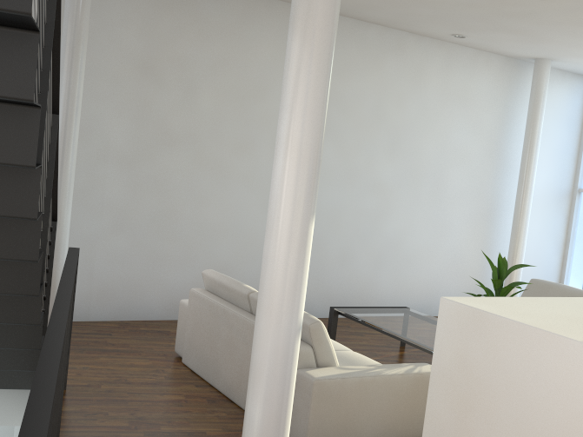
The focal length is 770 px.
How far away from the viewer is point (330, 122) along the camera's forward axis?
19.9 ft

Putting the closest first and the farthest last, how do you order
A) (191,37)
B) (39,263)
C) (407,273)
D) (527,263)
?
1. (39,263)
2. (191,37)
3. (407,273)
4. (527,263)

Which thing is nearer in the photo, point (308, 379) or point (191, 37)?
point (308, 379)

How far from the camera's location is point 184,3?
536 centimetres

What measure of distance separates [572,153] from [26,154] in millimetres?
6457

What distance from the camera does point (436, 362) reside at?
107 inches

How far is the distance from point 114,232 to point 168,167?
58 centimetres

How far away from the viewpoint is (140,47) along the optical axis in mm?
5250

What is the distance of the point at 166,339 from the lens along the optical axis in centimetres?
506

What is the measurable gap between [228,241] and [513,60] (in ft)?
10.5

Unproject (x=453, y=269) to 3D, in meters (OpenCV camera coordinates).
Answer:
(1.47, 0.47, 6.91)

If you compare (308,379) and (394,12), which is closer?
(308,379)

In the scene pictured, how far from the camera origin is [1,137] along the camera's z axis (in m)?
2.06

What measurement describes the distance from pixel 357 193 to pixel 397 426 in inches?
117

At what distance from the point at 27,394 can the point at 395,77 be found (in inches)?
149

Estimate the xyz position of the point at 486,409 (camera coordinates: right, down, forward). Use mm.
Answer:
(640, 626, 2490)

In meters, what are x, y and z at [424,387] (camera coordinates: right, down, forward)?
(0.62, 0.79, 3.59)

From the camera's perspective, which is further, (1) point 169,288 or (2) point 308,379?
(1) point 169,288

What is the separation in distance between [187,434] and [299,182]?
5.33 ft

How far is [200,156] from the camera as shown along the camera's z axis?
556 centimetres

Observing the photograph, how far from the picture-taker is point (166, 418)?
3.62 meters

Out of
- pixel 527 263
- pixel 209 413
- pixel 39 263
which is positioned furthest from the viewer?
pixel 527 263

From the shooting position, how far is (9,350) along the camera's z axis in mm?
3548
